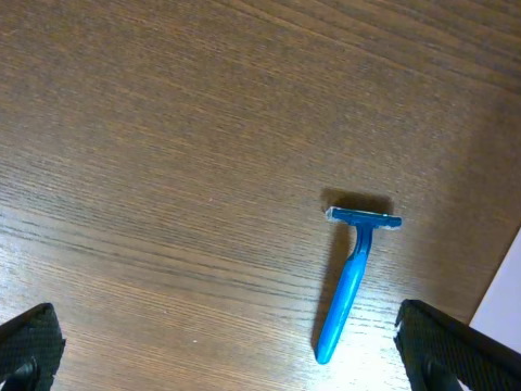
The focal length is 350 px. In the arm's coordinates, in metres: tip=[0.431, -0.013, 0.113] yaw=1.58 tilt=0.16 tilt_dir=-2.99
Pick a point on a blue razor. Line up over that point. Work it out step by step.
Blue razor: at (366, 221)
Spot straight below the gripper: (236, 192)
Gap right in the image ≈ 0.076 m
Gap up in the image ≈ -0.013 m
Image right, in the arm's axes = (cos(yaw), sin(yaw)) = (cos(1.58), sin(1.58)) = (-0.009, 1.000)
Image up, in the arm's axes = (-sin(yaw), cos(yaw)) = (-1.000, -0.009)
Move = gap right × image right + gap up × image up = 0.076 × (-0.009, 1.000) + (-0.013) × (-1.000, -0.009) = (0.012, 0.076) m
Target = tip + move = (0.431, -0.013) + (0.012, 0.076) = (0.443, 0.063) m
Length of the move = √(0.012² + 0.076²) = 0.077 m
Lined up to begin with (within 0.02 m)? 0.077 ≥ 0.02, so no
